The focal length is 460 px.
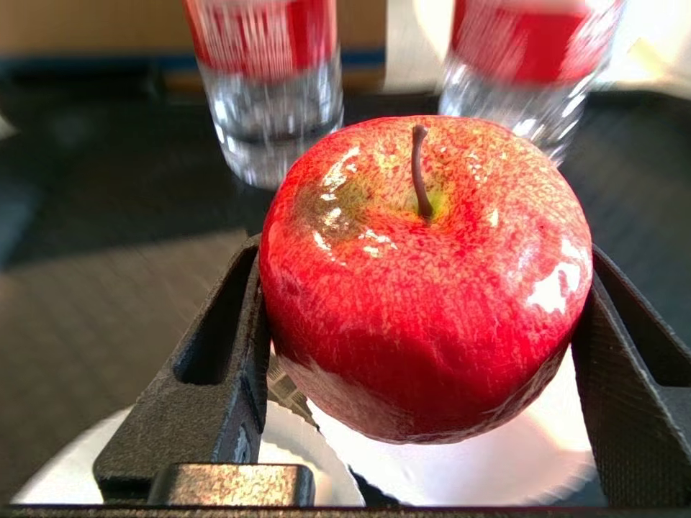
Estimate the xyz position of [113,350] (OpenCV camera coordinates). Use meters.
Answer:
(-0.097, 0.038, 0.201)

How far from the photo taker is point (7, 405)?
185 millimetres

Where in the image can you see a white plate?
(493, 467)

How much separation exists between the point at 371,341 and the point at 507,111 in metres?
0.165

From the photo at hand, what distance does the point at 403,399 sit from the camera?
0.078 m

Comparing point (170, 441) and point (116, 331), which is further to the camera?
point (116, 331)

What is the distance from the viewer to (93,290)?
0.725 ft

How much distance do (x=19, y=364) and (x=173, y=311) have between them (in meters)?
0.061

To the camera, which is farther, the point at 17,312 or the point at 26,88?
the point at 26,88

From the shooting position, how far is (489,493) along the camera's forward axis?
0.150 m

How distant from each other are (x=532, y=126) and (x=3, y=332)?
24.9cm

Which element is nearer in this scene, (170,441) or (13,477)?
(170,441)

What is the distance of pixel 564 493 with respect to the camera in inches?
5.83

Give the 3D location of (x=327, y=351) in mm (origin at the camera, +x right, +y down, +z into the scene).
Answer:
(-3, 16, 82)

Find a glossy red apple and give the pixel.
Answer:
(420,346)

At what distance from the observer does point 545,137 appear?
0.213 m

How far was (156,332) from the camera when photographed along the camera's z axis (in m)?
0.207

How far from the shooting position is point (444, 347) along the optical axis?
7.1 cm
